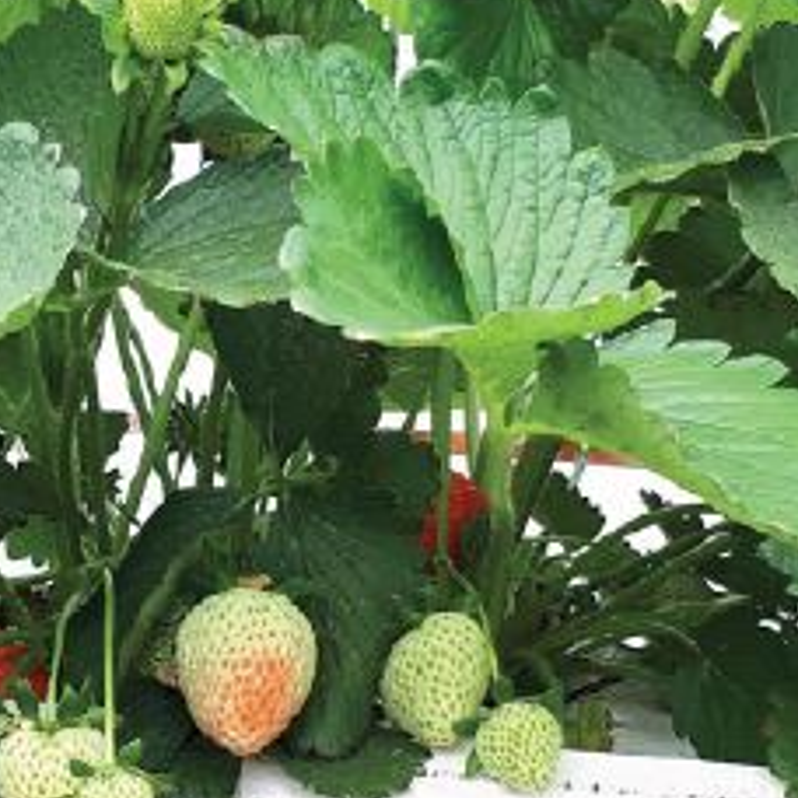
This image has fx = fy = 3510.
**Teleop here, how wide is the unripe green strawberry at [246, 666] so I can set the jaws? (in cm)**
around 2.8 cm

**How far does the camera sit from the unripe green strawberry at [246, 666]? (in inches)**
around 28.4 in

